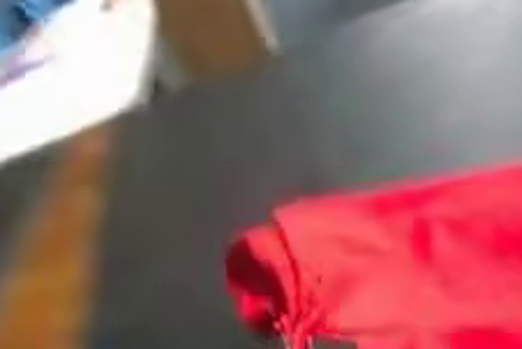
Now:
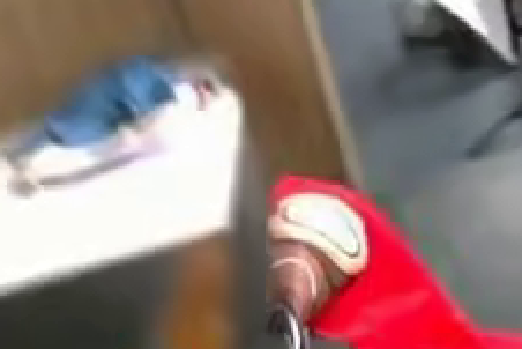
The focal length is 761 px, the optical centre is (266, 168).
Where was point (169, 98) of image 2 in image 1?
[69, 0]
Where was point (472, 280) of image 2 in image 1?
[354, 118]
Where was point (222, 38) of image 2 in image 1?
out of view
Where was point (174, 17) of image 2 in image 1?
out of view
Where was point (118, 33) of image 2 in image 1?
out of view
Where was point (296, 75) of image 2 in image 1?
out of view
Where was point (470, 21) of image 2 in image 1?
out of view
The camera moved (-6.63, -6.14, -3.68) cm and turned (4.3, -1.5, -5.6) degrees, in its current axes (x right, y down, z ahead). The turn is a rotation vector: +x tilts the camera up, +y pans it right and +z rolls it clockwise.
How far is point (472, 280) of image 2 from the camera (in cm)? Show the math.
In image 1: (354, 118)
Lens distortion: small
Without the rotation = (354, 118) rotated by (-4.3, 1.5, 5.6) degrees = (376, 185)
Disparity in x = 376 - 472 = -96 px
Pixels from centre = 376 - 266 = 110 px
Depth = (focal length * move right - pixels from centre * move ahead) / disparity = (761 * (-6.63) - 110 * (-3.68)) / (-96) = (-5045.43 - (-404.8)) / (-96) = -4640.63 / (-96) = 48.3 cm
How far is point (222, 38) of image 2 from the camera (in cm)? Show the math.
In image 1: out of view, so can't triangulate
Depth by eye ~ 126.6 cm
